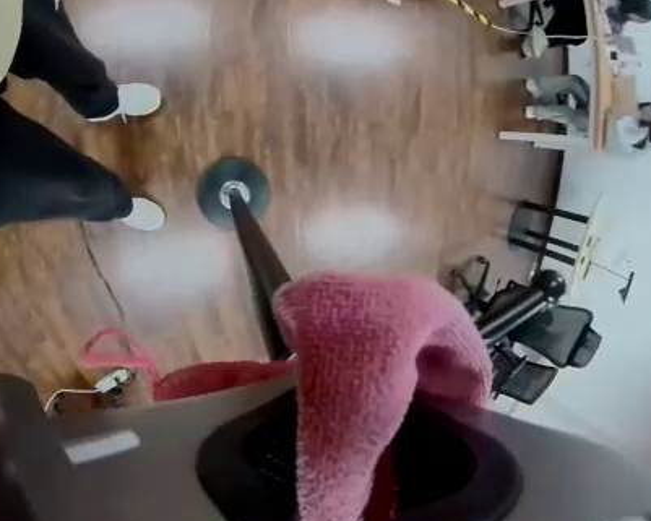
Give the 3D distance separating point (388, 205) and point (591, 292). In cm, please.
272 centimetres.
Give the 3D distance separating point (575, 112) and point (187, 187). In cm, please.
261 centimetres.
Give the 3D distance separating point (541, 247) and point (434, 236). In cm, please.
124 centimetres.
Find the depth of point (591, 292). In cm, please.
177 centimetres.
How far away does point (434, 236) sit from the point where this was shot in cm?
148 centimetres.
